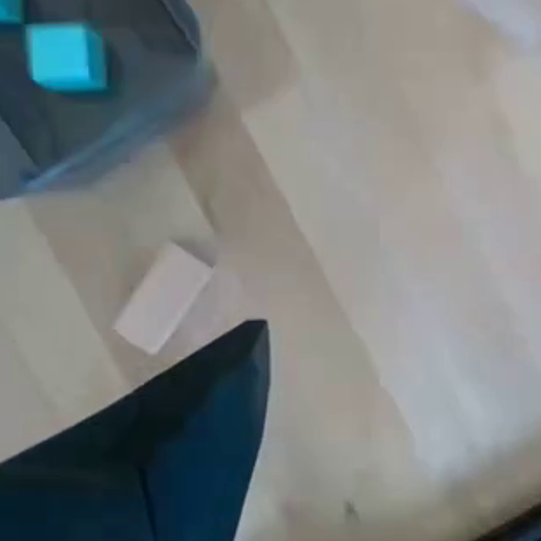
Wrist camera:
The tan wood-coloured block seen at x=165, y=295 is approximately 3 cm in width.
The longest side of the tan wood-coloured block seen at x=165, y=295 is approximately 6 cm.
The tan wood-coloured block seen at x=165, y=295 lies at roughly 33 cm from the camera.
